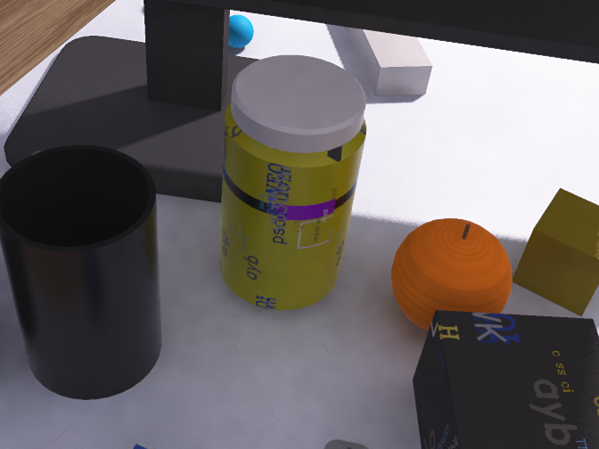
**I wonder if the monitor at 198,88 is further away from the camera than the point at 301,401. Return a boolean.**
true

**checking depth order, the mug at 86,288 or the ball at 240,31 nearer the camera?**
the mug

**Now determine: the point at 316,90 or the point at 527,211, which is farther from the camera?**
the point at 527,211

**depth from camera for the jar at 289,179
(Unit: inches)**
15.8 in

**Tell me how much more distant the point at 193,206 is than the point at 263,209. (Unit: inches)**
4.6 in

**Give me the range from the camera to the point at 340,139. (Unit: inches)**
15.6 in

